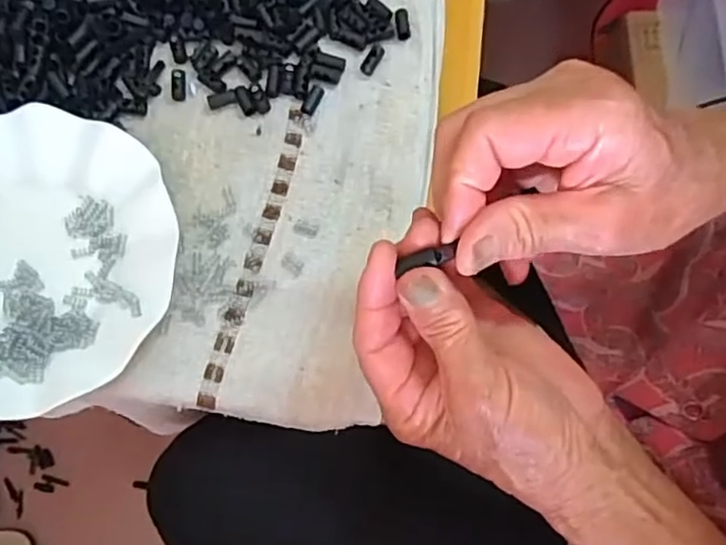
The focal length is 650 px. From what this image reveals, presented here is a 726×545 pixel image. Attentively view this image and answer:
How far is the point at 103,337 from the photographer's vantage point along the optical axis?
36.1cm

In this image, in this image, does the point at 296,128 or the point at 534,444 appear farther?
the point at 296,128

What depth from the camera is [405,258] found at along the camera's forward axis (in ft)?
0.871

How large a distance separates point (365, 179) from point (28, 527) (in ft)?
2.228

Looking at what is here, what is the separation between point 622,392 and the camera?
1.270 ft

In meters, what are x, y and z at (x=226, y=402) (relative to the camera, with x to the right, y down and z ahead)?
(-0.079, 0.075, 0.365)

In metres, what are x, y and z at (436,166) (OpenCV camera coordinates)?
(0.029, -0.042, 0.272)

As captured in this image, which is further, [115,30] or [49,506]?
[49,506]

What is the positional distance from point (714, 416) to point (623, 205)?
180 mm

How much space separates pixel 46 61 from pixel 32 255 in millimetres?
122

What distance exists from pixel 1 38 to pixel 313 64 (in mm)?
191

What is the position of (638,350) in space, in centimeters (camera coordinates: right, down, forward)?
(18.5, 5.4, 44.3)

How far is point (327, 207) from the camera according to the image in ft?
1.333

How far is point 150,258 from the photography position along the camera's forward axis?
37.4 centimetres

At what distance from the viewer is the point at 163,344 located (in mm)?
376

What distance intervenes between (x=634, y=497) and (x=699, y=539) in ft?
0.118

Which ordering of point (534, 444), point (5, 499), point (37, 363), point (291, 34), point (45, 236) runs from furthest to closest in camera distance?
point (5, 499) → point (291, 34) → point (45, 236) → point (37, 363) → point (534, 444)

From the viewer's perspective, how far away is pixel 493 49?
113.7cm

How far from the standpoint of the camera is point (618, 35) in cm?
88.8

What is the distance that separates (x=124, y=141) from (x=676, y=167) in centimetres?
29.8

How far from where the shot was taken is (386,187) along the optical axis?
0.410 m

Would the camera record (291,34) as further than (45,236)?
Yes

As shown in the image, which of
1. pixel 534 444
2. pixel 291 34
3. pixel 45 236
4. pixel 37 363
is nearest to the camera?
pixel 534 444
